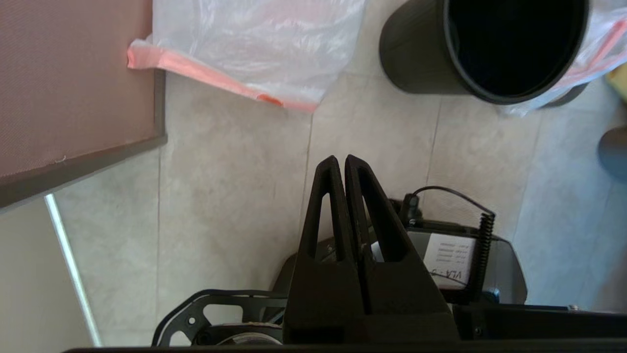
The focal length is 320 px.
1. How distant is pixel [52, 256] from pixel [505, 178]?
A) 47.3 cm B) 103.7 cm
B
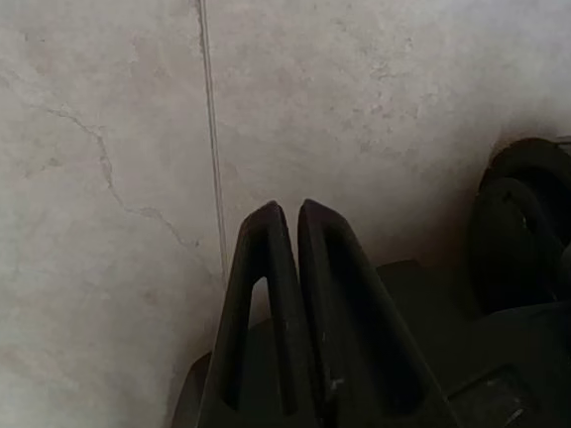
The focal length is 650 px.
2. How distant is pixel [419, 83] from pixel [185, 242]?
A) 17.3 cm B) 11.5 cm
A
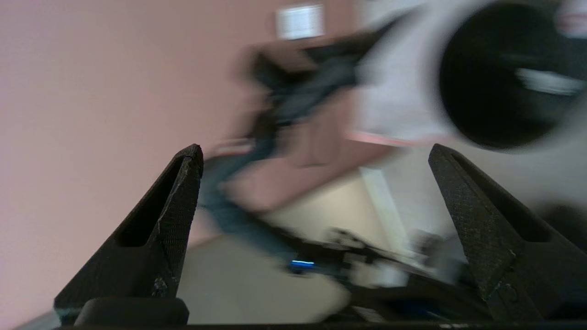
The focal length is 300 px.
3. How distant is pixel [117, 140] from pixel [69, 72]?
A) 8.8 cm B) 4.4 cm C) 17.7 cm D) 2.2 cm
C
